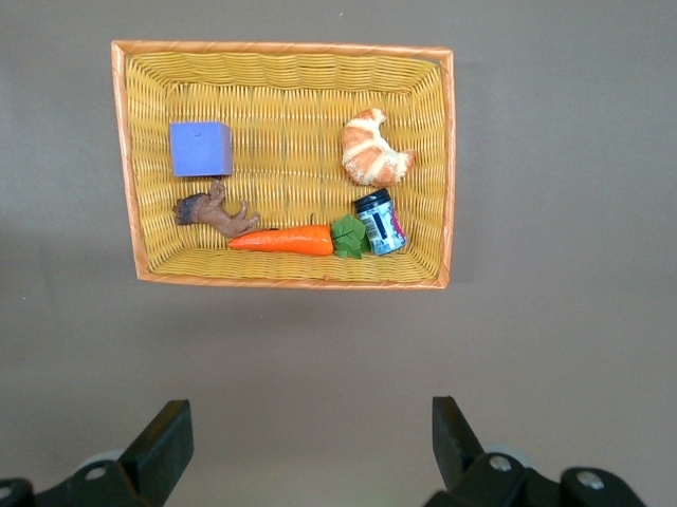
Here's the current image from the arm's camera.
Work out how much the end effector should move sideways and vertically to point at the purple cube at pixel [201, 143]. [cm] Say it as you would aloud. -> Left by fifteen centimetres / up by fifteen centimetres.
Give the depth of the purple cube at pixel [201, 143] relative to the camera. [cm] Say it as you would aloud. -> Forty-eight centimetres.
